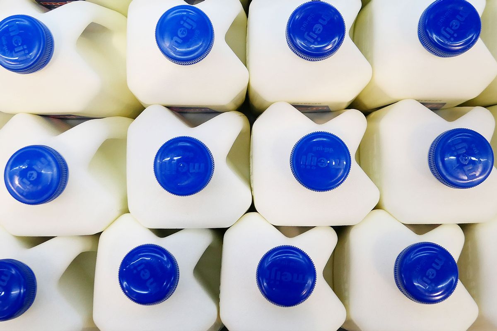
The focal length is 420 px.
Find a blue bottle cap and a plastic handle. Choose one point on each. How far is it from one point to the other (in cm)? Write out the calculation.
Blue bottle cap: at (460, 158), depth: about 29.0 cm
Plastic handle: at (93, 136), depth: about 32.3 cm
Gap across the image: about 26.9 cm
Depth gap = 32.3 - 29.0 = 3.3 cm
Distance = sqrt(gap across the image^2 + depth gap^2) = sqrt(26.9^2 + 3.3^2) = 27.1 cm
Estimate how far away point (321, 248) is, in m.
0.322
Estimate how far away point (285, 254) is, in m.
0.284
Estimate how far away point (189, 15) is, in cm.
28.7
